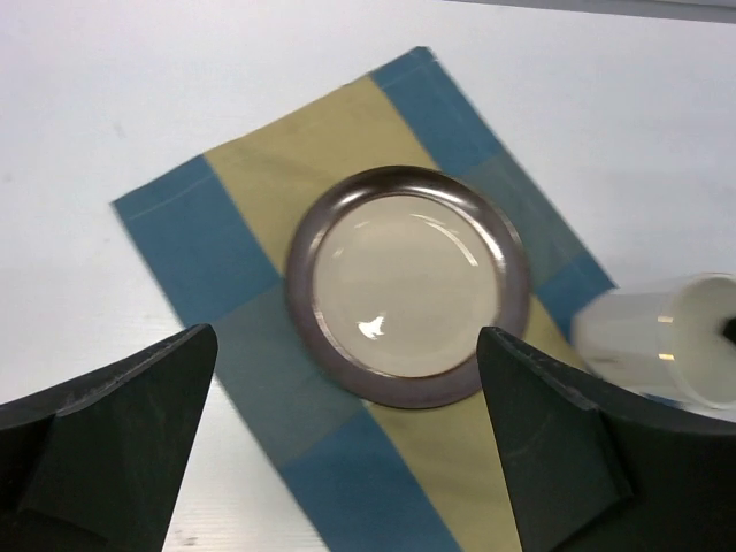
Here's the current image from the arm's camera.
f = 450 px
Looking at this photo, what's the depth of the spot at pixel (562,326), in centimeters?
About 43.3 cm
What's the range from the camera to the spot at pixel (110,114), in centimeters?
About 43.8 cm
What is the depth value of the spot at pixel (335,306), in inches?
About 15.8 in
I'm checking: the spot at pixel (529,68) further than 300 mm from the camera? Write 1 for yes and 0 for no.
1
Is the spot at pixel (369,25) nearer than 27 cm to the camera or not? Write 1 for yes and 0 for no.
0
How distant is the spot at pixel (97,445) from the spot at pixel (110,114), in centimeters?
About 45.1 cm
